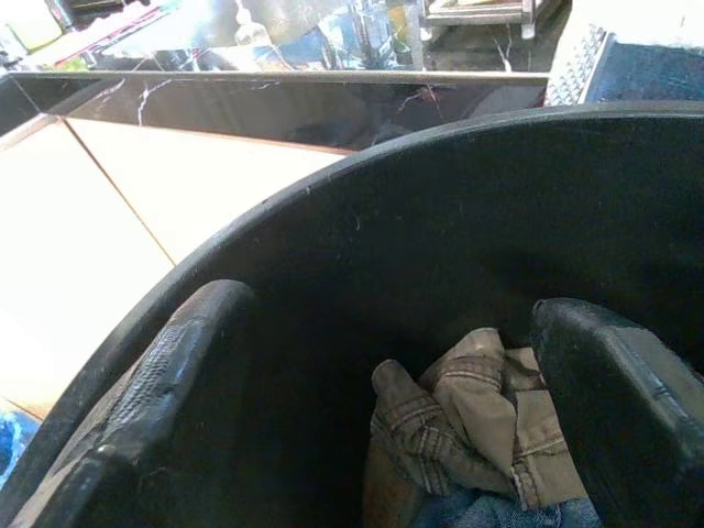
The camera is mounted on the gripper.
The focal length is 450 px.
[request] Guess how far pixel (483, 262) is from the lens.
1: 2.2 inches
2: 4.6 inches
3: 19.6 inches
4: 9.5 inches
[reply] 4
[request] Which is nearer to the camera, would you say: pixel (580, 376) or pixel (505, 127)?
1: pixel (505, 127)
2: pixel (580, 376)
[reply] 2
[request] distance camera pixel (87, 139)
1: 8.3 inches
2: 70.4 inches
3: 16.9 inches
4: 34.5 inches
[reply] 4
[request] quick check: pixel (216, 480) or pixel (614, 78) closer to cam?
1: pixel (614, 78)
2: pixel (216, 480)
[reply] 2
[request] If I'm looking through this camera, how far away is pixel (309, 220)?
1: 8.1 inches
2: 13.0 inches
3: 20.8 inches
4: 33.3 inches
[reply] 1
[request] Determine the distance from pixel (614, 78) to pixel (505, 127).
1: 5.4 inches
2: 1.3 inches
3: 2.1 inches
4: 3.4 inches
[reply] 1
